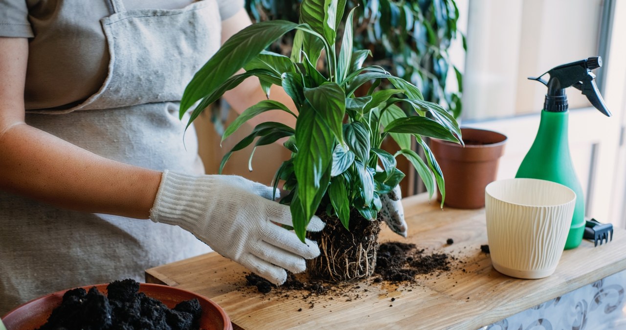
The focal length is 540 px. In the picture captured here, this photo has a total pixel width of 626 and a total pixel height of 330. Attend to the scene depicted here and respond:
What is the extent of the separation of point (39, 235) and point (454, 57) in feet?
5.26

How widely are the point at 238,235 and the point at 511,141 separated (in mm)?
1527

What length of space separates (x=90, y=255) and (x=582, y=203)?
0.98 metres

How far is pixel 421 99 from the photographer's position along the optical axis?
846 millimetres

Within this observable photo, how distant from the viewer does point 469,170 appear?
4.06ft

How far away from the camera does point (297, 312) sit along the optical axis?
802 mm

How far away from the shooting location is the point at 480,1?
6.81ft

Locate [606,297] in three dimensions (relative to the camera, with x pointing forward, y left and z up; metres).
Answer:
(1.01, -0.55, -0.25)

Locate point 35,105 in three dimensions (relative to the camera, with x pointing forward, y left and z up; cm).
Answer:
(101, 52, 11)

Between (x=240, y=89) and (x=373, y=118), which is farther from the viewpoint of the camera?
(x=240, y=89)

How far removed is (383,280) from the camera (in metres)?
0.91

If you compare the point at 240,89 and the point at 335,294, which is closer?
the point at 335,294

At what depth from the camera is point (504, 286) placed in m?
0.89

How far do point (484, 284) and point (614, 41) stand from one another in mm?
1719

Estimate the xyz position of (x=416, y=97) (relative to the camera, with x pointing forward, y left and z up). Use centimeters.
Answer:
(85, -17, 11)

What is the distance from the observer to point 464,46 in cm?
186

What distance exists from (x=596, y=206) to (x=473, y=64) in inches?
35.1

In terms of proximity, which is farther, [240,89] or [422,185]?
[422,185]

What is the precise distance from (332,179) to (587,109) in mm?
1772

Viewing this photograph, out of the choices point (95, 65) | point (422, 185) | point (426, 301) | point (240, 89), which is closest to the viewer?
point (426, 301)

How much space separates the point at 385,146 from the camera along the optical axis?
2.20 metres

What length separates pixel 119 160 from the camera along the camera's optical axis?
1.09 metres

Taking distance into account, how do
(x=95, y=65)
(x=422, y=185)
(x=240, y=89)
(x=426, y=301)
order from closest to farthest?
(x=426, y=301), (x=95, y=65), (x=240, y=89), (x=422, y=185)
